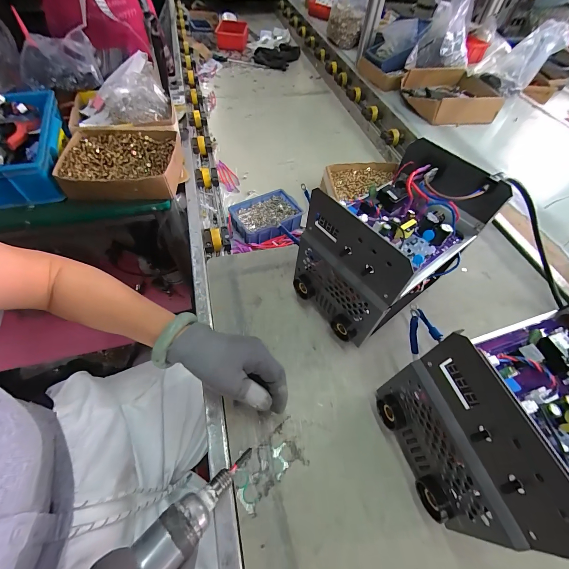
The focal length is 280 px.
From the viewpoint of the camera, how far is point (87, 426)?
1.158 feet

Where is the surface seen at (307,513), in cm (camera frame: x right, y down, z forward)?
(2.6, 25.4, 30.8)

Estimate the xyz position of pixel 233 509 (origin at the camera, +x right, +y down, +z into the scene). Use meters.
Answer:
(-0.056, 0.245, 0.303)

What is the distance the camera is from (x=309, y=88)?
1.09 metres

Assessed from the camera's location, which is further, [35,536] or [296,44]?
[296,44]

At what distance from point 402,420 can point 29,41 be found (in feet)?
3.74

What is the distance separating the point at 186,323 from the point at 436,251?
0.32m

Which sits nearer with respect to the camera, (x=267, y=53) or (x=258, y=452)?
(x=258, y=452)

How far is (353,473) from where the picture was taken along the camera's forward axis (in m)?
0.33

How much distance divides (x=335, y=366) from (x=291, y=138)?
2.552ft

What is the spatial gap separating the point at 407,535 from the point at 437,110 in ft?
3.17

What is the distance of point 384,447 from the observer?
0.34m

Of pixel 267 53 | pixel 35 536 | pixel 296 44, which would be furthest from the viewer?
pixel 296 44

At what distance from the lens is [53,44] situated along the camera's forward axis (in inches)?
27.19

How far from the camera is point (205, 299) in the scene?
0.45m

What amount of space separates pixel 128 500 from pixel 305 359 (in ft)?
0.89

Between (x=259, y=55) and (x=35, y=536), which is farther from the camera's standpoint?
(x=259, y=55)

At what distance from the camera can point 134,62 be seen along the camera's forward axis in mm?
696

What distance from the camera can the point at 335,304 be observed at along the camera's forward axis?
399mm

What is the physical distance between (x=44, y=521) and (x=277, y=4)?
2254 millimetres

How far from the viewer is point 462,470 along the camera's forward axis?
0.817ft

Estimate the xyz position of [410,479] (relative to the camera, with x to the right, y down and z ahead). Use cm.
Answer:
(14.8, 22.9, 32.7)

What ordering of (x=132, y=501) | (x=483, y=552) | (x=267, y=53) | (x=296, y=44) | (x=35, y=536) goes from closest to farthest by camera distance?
(x=35, y=536) → (x=483, y=552) → (x=132, y=501) → (x=267, y=53) → (x=296, y=44)
